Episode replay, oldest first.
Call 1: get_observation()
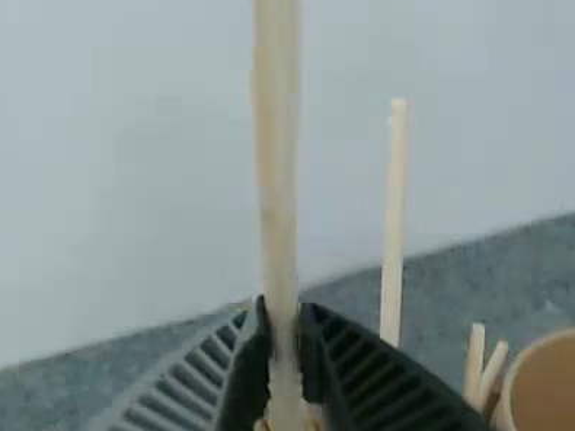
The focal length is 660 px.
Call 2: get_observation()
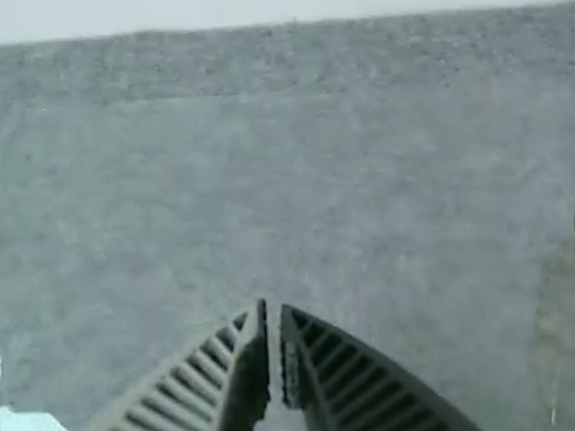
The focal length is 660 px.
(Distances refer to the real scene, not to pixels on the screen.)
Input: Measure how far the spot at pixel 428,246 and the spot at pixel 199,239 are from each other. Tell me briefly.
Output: Close to 4.8 inches.
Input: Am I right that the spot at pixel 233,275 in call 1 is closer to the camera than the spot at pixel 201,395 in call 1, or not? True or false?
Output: False.
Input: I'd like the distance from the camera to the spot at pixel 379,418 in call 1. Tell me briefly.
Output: Roughly 3.7 inches from the viewpoint.
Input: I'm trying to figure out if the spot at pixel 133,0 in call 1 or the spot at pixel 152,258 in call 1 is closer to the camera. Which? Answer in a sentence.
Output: The spot at pixel 133,0 in call 1 is closer to the camera.
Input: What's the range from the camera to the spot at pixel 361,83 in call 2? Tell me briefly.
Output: 17.3 inches.
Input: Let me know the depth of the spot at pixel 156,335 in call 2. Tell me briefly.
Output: Close to 12.5 inches.
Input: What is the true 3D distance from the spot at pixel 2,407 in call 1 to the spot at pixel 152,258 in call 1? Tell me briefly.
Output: Somewhere around 4.8 inches.
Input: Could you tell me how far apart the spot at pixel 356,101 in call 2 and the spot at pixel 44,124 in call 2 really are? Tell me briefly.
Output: My estimate is 7.9 inches.
